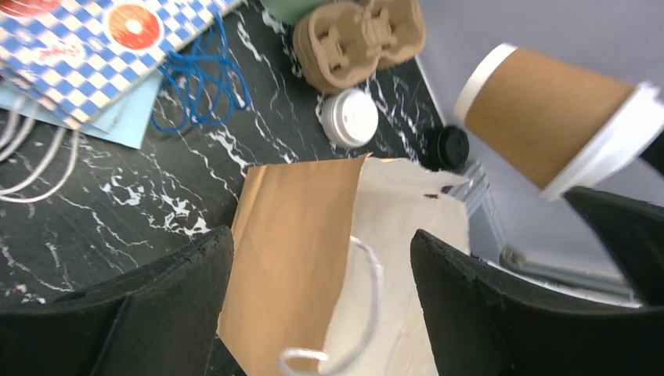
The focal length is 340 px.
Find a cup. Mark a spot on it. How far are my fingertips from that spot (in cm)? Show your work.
Where the fingertips would meet: at (320, 231), depth ≈ 14.9 cm
Cup: at (565, 121), depth ≈ 20.2 cm
Forward = object depth - fingertip depth = 20.2 - 14.9 = 5.3 cm
Right of the fingertips ≈ 14.7 cm
Down from the fingertips ≈ -6.0 cm
Total distance = sqrt(forward^2 + right^2 + down^2) = sqrt(5.3^2 + 14.7^2 + (-6.0)^2) = 16.7 cm
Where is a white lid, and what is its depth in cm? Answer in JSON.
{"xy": [355, 113], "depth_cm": 51.8}
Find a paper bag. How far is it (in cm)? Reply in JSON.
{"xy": [298, 294], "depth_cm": 27.7}
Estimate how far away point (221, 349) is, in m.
0.453
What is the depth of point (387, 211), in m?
0.378
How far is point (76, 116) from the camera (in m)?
0.295
